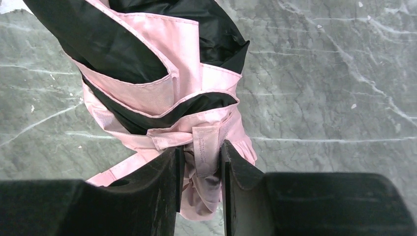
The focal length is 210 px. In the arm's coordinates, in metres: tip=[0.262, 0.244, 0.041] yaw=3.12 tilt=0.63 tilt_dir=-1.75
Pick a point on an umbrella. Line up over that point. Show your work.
Umbrella: pixel (162, 73)
Where the gripper would land: (203, 143)
Error right in the picture ≈ -0.020 m
Error up in the picture ≈ 0.051 m
Picture right, in the arm's axes = (cos(yaw), sin(yaw)) = (cos(3.12), sin(3.12)) = (-1.000, 0.022)
Picture up, in the arm's axes = (-sin(yaw), cos(yaw)) = (-0.022, -1.000)
Move = error right × picture right + error up × picture up = -0.020 × (-1.000, 0.022) + 0.051 × (-0.022, -1.000) = (0.019, -0.051) m
New position = tip + move = (0.262, 0.244) + (0.019, -0.051) = (0.281, 0.193) m
Length of the move = √(0.019² + (-0.051)²) = 0.054 m
Lined up to begin with (within 0.02 m)? 0.054 ≥ 0.02, so no
